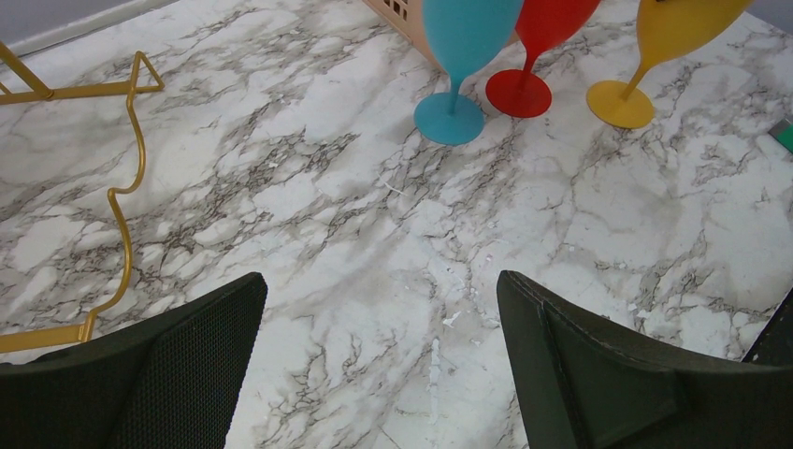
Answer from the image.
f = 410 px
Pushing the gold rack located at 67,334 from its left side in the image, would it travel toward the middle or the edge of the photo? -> The middle
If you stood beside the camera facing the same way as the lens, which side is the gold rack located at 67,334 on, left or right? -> Left
